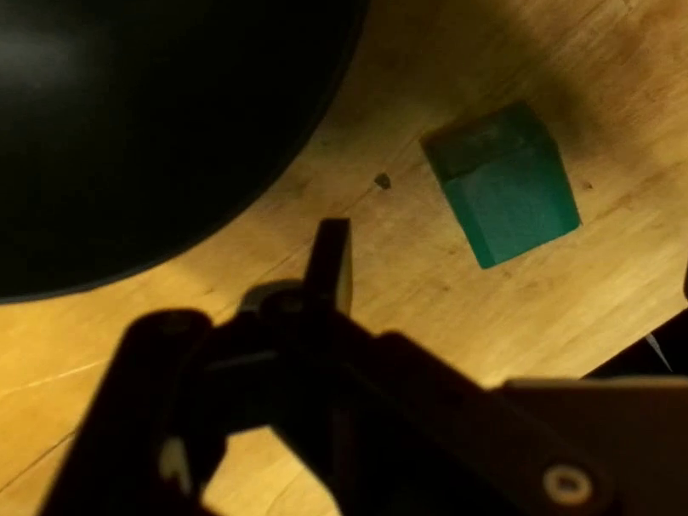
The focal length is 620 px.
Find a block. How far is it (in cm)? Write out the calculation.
Location: (515, 189)
Edges: (476, 117), (535, 247)
Size in the image = √((535 − 476)² + (247 − 117)²) = 143 px
True size ≈ 4.8 cm
Distance from the camera = focal length × true size ÷ size in the image = 620 × 4.8 ÷ 143 = 20.8 cm
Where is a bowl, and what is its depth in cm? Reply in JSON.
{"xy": [205, 116], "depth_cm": 17.2}
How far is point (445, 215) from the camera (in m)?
0.23
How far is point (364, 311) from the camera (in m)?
0.25
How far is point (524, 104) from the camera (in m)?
0.21
